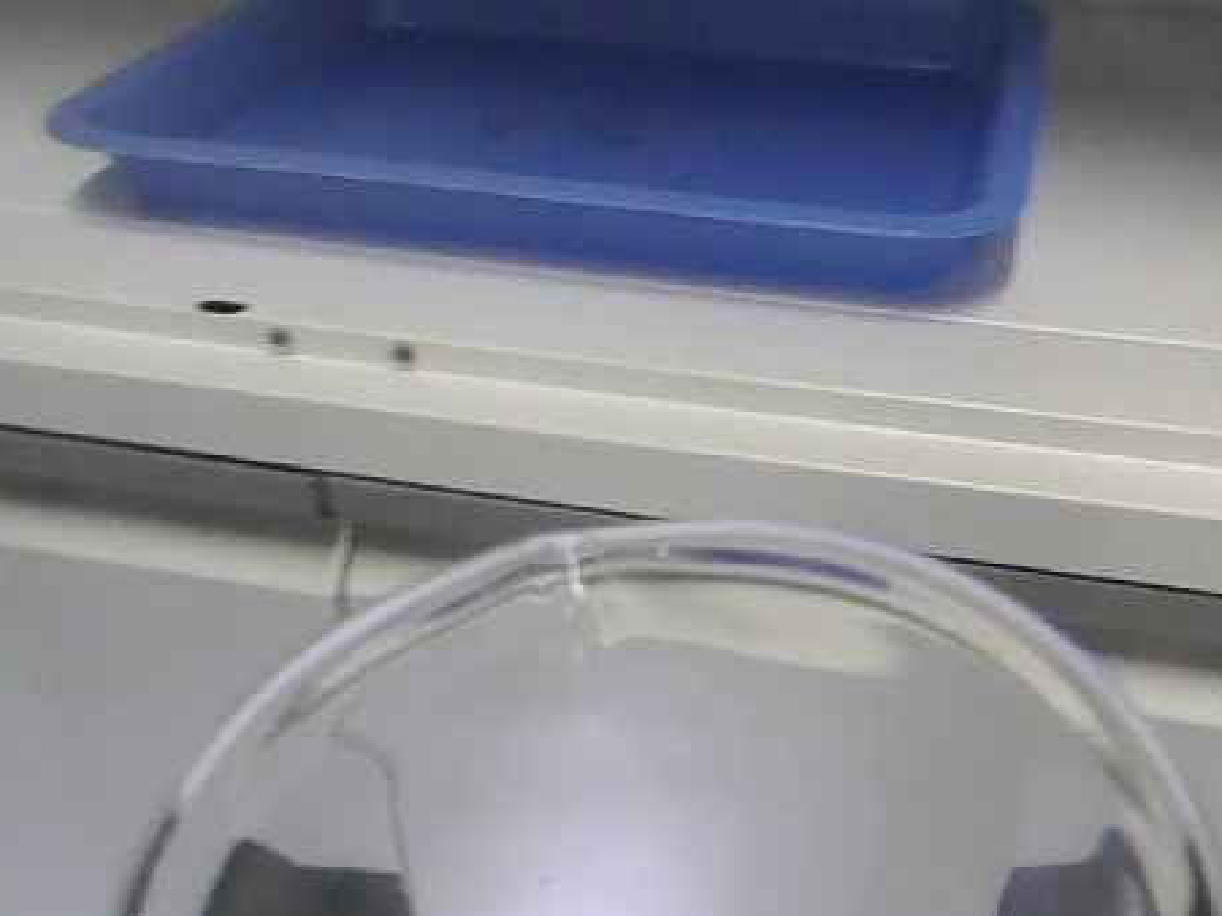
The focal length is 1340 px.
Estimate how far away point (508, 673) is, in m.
0.11
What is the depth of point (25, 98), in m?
0.57
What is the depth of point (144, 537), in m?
0.44
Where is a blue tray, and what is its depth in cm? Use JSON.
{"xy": [811, 142], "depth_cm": 52.5}
